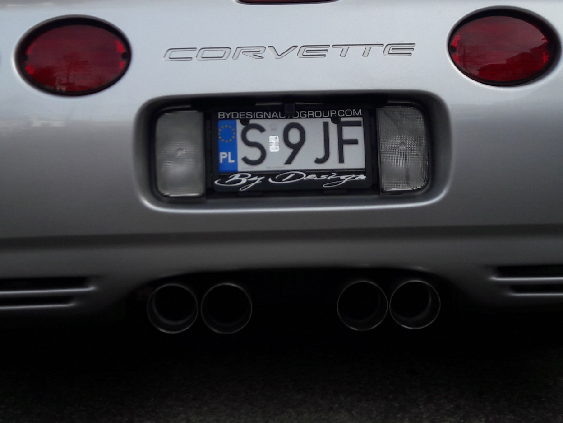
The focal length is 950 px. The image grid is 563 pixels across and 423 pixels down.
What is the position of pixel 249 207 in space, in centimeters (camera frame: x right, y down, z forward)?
(-7, -1, 212)

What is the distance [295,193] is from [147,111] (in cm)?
39

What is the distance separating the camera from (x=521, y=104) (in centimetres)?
213

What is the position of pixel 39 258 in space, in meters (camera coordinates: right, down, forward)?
(-0.54, 0.10, 2.13)

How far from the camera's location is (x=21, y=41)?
2.15 metres

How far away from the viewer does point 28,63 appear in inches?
84.2

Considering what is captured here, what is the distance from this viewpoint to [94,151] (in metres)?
2.07

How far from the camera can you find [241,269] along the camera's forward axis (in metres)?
2.13

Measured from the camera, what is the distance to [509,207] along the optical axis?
213 cm

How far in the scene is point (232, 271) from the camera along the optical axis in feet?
7.02

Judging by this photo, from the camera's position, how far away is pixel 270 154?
2.18 m

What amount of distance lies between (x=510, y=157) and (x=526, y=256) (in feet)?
0.76

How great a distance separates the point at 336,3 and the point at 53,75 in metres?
0.67

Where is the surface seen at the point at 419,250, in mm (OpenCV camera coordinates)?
(310, 85, 2152)

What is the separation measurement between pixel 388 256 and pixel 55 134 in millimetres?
789

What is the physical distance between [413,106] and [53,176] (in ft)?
2.73

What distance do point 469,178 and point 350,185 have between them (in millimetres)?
270

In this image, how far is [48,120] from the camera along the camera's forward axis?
2078 mm
